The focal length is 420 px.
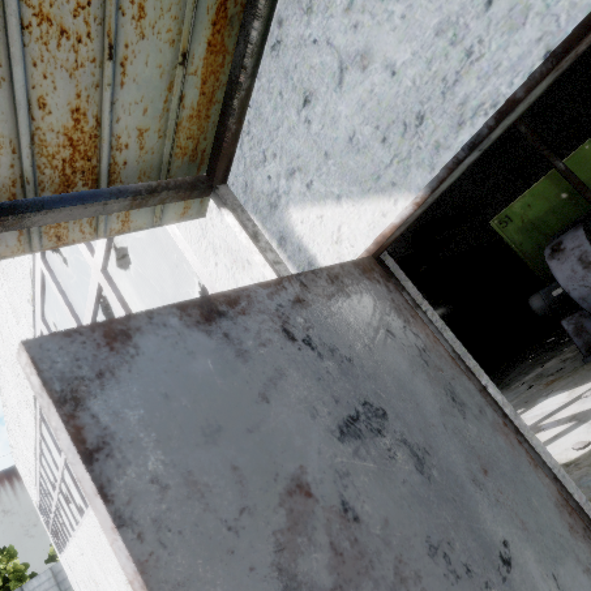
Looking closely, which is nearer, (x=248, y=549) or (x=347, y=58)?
(x=248, y=549)

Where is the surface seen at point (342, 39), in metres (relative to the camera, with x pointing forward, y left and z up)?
(1.38, -0.13, 0.78)

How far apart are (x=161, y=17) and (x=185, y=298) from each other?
478 inches

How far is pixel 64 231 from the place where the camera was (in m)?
1.52

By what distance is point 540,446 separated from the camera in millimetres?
1488

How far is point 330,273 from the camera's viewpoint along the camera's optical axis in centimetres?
127

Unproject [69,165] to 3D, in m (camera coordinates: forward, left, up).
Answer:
(1.37, 0.76, 0.43)

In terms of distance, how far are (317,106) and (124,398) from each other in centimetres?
124

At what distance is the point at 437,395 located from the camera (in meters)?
1.21

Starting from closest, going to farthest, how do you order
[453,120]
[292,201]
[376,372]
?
[376,372] < [453,120] < [292,201]

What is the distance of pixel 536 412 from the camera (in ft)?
21.4

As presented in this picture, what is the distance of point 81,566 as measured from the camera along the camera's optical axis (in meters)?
11.2

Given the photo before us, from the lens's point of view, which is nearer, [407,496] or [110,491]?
[110,491]

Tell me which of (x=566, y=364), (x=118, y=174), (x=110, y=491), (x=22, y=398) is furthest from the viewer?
(x=22, y=398)

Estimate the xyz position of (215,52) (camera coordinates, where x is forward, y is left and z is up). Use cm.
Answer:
(149, 28, 83)

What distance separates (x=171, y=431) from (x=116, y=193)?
1.15 meters

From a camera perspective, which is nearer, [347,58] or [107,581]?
[347,58]

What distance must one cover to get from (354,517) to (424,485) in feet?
0.82

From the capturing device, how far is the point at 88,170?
1429mm

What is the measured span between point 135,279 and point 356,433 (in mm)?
10166

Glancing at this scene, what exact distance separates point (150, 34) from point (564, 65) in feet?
3.63

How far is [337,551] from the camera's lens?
702 mm

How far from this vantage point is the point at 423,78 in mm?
1256
